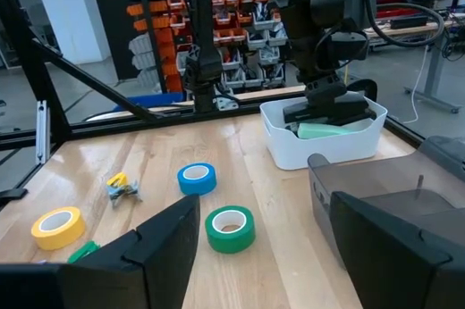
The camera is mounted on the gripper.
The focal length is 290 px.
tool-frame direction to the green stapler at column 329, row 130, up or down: Down.
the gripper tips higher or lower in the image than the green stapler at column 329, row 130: Lower.
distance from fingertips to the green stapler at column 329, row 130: 0.41 meters.
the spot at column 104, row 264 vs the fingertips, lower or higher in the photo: Lower.
